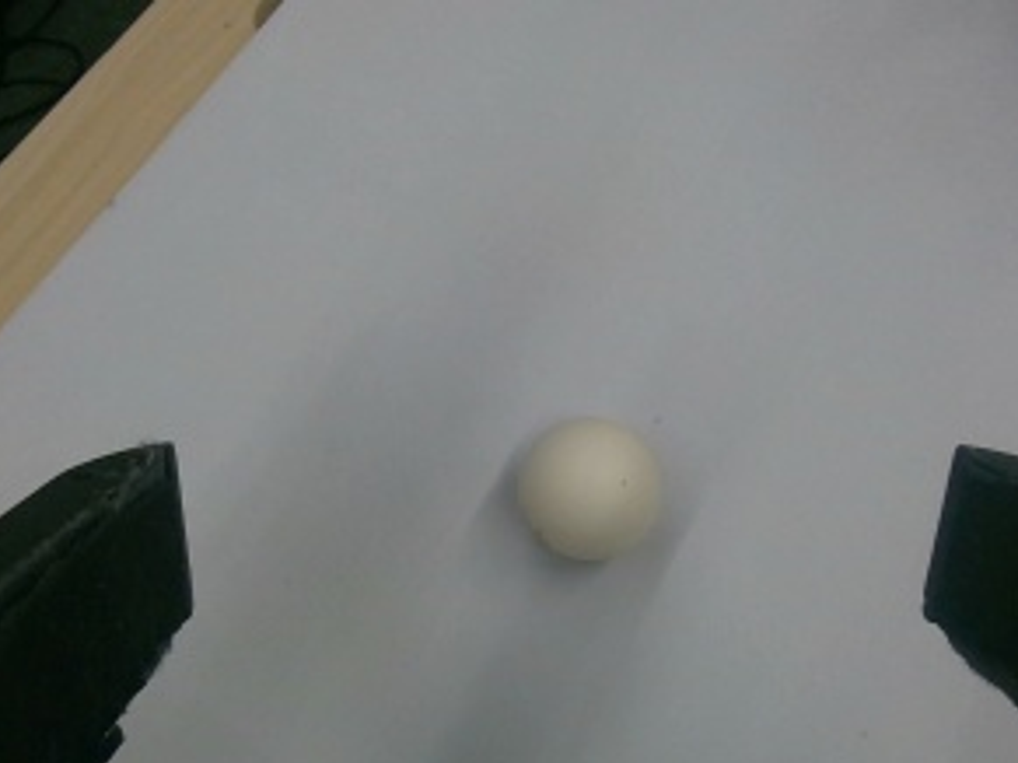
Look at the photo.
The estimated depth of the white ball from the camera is 0.202 metres.
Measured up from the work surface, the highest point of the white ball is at 0.039 metres.
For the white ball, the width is 0.038 metres.
